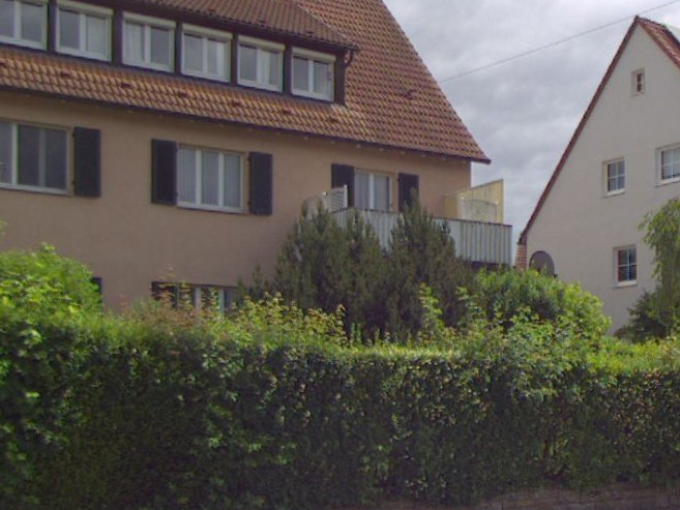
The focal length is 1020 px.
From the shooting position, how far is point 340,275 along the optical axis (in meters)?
16.3

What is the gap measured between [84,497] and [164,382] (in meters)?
1.31

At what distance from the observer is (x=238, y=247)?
2256 cm

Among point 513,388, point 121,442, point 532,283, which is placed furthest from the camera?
point 532,283

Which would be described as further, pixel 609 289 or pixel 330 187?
pixel 609 289

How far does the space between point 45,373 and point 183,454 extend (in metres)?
1.57

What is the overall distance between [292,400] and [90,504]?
2.26m

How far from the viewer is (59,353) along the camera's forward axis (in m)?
9.77

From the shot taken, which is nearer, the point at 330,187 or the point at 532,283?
the point at 532,283

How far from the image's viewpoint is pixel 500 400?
12100 mm

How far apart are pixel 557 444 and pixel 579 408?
52 cm

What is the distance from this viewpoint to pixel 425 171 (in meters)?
25.3

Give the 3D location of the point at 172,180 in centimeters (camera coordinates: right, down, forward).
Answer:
(-349, -147, 2224)

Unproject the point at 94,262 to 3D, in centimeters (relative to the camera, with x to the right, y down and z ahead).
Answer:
(-488, 18, 2107)

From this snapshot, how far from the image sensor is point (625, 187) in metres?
33.6

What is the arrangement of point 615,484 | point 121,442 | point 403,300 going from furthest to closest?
point 403,300 > point 615,484 > point 121,442

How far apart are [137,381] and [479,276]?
10.0 meters

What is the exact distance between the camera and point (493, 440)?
39.7 ft

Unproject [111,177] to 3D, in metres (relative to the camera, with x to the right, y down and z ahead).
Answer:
(-4.59, -1.45, 21.46)

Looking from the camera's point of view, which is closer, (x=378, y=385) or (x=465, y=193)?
(x=378, y=385)

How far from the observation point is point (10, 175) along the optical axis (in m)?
20.8

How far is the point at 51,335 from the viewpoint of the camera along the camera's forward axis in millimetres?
9767

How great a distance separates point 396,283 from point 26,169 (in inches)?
498
